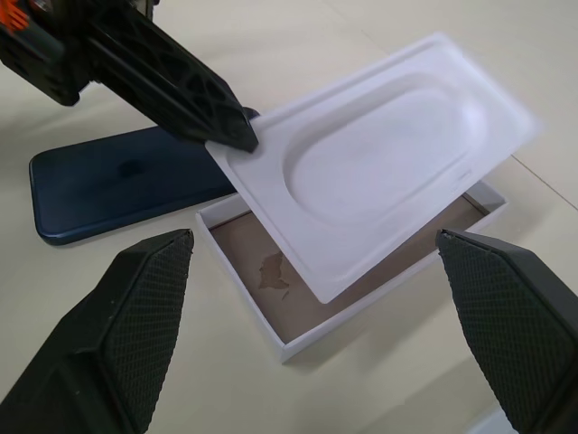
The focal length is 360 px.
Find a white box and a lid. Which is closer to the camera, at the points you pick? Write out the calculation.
White box: at (480, 196), depth ≈ 23.3 cm
Lid: at (354, 165), depth ≈ 17.5 cm
Depths: 17.5 < 23.3
Closer: lid
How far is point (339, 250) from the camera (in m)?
0.159
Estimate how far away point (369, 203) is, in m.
0.166
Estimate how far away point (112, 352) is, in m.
0.059
